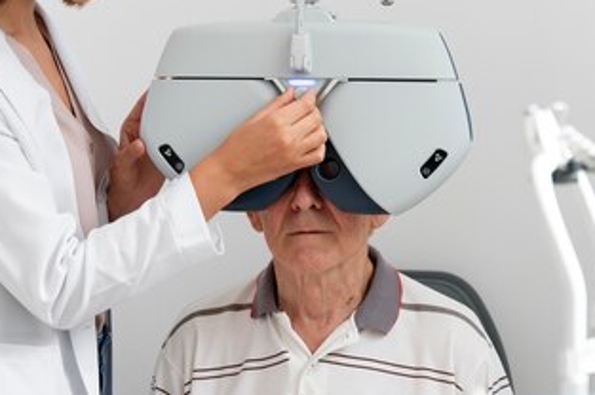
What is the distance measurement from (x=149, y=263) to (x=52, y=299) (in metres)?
0.12

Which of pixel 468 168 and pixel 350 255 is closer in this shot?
pixel 350 255

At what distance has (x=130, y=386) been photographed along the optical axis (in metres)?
2.69

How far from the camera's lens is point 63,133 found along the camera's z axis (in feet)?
6.38

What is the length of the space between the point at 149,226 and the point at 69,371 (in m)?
0.25

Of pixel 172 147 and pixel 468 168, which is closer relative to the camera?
pixel 172 147

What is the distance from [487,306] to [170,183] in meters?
0.94

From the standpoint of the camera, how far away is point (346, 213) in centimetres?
189

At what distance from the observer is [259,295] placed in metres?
1.99

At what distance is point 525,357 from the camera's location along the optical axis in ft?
8.40

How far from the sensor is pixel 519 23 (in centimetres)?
247

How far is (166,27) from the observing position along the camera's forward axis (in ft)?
8.48

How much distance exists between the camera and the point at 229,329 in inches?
78.5

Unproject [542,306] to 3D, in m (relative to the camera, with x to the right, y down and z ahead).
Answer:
(0.42, 0.19, 2.54)

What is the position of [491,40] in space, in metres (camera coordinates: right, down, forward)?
(0.32, -0.26, 2.49)

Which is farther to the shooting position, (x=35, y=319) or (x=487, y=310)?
(x=487, y=310)

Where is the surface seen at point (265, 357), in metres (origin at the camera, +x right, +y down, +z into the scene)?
(-0.04, 0.21, 1.96)

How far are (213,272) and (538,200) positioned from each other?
158 centimetres

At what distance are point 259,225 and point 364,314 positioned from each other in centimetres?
21

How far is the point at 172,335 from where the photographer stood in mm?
2017

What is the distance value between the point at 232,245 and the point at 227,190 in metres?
0.88
